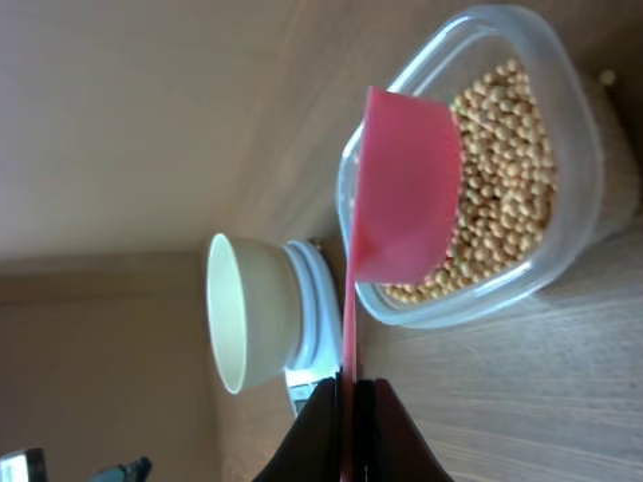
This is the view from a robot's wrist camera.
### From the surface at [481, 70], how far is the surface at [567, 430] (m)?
0.186 m

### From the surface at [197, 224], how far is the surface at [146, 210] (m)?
0.145 m

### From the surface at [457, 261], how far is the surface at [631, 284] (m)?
0.077 m

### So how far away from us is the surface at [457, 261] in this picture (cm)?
21.1 cm

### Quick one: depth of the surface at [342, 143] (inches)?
16.8 in

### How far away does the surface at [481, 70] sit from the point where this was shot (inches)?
7.7 in

